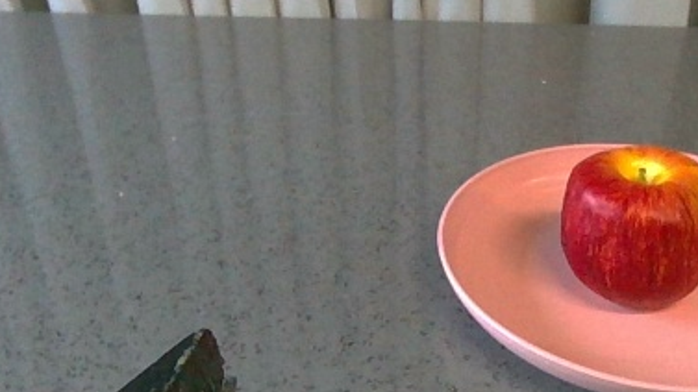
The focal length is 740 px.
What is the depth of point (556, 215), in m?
0.405
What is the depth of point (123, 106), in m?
0.541
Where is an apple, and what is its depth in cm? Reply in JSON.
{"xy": [641, 202], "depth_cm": 30.3}
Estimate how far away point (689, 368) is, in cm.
30.6
